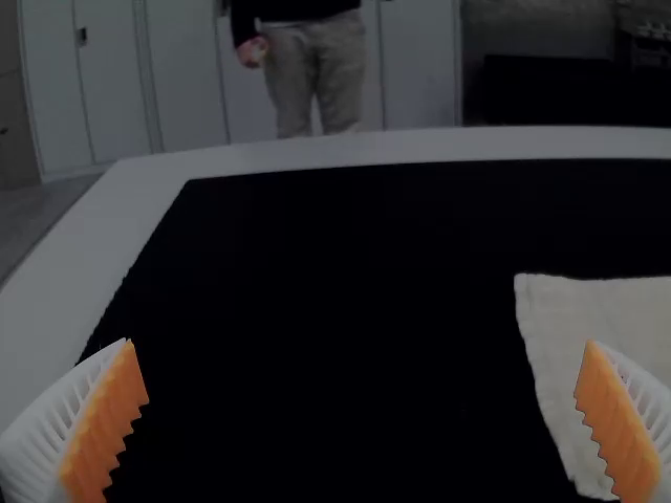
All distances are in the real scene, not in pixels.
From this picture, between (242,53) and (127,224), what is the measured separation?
1172 mm

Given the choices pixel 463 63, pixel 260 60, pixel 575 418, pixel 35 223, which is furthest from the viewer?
pixel 463 63

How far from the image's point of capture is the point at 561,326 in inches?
18.19

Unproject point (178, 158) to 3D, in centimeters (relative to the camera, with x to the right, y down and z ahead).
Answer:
(-35.7, -19.7, 103.8)

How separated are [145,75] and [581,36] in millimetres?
3050

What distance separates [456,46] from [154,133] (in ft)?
6.54

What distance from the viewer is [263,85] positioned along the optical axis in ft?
10.96

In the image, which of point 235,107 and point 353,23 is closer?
point 353,23

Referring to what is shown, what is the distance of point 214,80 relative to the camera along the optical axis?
3307mm

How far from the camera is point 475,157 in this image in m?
0.92

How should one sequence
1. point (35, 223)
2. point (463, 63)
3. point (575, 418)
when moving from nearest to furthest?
point (575, 418), point (35, 223), point (463, 63)

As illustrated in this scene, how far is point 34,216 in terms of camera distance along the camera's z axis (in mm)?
3011

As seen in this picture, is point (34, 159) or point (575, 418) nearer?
point (575, 418)

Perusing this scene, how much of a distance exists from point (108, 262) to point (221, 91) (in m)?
2.94

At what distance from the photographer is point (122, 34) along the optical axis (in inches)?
122.24

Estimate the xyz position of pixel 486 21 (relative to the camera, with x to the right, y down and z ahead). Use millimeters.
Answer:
(841, -1669, 3619)

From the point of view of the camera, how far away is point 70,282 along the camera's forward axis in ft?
2.03

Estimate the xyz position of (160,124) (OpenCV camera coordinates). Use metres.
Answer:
(-1.322, -0.889, 3.427)

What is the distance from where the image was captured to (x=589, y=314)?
1.554 ft

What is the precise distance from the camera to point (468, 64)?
3768 millimetres

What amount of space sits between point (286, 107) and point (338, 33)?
1.108 feet

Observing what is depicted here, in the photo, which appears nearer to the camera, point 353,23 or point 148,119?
point 353,23

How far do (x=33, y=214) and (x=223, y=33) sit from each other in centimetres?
165.2
